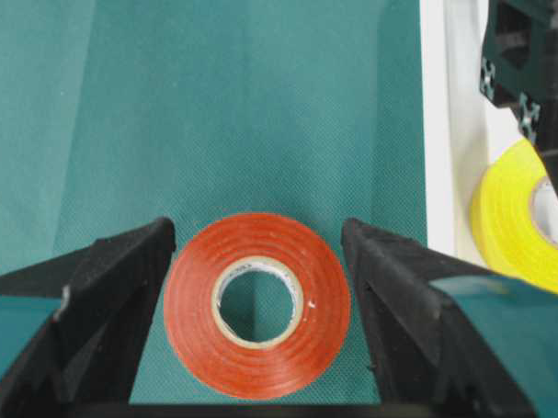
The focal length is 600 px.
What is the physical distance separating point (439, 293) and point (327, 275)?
0.15 m

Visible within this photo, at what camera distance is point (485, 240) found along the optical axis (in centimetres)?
25.2

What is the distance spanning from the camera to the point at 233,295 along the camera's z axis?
0.26 m

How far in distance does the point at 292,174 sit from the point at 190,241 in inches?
2.33

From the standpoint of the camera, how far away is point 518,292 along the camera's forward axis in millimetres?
94

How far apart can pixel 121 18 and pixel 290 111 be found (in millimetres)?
96

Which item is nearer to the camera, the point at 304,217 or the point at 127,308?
the point at 127,308

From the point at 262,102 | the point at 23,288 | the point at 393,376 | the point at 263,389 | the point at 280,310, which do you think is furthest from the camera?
the point at 262,102

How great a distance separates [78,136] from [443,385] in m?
0.23

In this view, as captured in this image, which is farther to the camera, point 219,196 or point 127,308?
point 219,196

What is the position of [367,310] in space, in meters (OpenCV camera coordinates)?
(0.020, 0.023, 0.133)

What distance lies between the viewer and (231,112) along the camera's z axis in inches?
11.06

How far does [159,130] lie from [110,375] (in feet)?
0.57

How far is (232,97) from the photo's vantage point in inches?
11.15

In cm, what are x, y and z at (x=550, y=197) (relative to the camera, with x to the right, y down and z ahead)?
(12.2, -0.5, 26.8)

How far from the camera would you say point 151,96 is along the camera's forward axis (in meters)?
0.28

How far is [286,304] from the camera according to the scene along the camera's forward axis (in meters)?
0.26

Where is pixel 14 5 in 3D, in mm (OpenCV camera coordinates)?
(-130, -100, 293)

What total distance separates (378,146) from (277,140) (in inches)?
1.86

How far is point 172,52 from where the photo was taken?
28.9cm

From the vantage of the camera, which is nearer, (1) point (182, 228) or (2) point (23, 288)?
(2) point (23, 288)

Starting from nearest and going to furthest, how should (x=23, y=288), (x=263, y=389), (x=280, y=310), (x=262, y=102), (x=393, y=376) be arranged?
(x=23, y=288)
(x=393, y=376)
(x=263, y=389)
(x=280, y=310)
(x=262, y=102)

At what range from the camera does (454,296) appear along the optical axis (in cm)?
9.4
